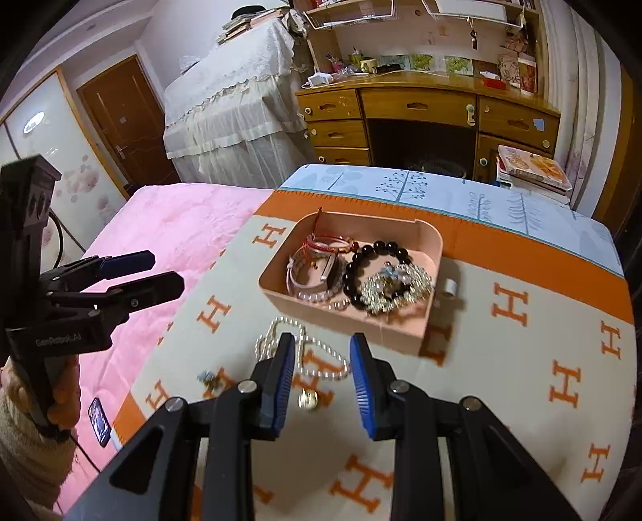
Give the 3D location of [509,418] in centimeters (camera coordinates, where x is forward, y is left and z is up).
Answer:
(14.3, -16.8, -12.8)

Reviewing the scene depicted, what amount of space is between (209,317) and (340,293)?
18.1 centimetres

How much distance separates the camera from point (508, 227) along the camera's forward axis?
0.27 metres

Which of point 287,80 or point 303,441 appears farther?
point 287,80

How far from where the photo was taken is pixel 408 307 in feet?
0.78

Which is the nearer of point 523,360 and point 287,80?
point 523,360

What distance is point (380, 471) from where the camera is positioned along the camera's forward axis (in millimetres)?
154

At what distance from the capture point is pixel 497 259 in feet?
0.80

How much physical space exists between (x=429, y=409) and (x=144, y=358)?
63.0 cm

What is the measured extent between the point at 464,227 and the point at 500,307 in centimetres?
12.3

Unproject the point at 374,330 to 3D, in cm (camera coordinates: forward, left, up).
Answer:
(20.3, -4.5, -4.6)

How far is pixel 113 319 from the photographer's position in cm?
9.5

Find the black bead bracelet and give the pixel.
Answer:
(362, 257)

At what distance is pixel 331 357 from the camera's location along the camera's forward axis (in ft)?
0.77

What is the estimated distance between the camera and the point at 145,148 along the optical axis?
216.3 cm

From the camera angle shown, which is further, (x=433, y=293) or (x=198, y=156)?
(x=198, y=156)

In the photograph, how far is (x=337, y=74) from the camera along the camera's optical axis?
943mm

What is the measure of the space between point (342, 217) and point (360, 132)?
3.073 feet
